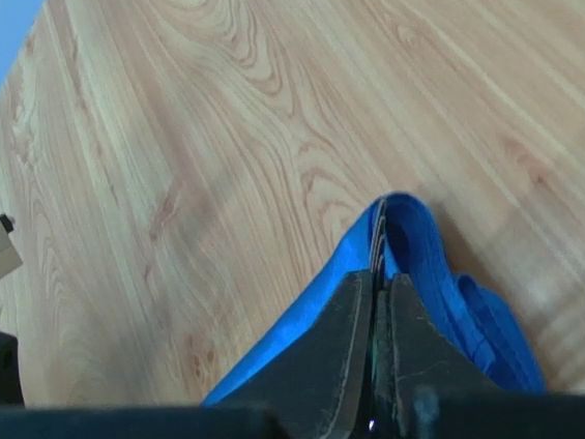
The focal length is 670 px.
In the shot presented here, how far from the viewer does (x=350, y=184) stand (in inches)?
10.28

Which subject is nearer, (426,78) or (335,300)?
(335,300)

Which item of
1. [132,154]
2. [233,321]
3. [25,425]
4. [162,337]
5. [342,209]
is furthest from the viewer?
[132,154]

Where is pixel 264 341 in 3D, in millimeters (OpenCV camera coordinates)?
(-9, 45, 251)

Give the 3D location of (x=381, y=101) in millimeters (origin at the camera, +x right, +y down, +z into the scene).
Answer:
(35, -46, 257)

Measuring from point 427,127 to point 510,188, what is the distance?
4.5 centimetres

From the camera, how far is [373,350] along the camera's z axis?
100 mm

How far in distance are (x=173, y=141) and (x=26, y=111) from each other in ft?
0.824

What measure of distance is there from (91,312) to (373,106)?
0.231 m

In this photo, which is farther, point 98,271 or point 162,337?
point 98,271

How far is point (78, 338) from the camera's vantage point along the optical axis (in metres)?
0.414

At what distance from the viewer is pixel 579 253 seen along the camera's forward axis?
18.3 cm

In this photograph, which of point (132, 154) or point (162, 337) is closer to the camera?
point (162, 337)

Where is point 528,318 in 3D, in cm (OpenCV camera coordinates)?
(7.0, 2.9, 19.1)

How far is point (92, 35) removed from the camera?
1.623ft

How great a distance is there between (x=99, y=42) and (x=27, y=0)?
203 millimetres

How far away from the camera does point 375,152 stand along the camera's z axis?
25.3 cm

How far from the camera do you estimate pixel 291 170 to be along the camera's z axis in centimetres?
29.1

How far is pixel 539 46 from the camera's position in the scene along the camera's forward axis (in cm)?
20.6

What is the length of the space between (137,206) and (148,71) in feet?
0.278

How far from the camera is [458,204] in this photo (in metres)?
0.219

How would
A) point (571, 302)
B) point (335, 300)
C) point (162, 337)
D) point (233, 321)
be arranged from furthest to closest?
point (162, 337)
point (233, 321)
point (571, 302)
point (335, 300)
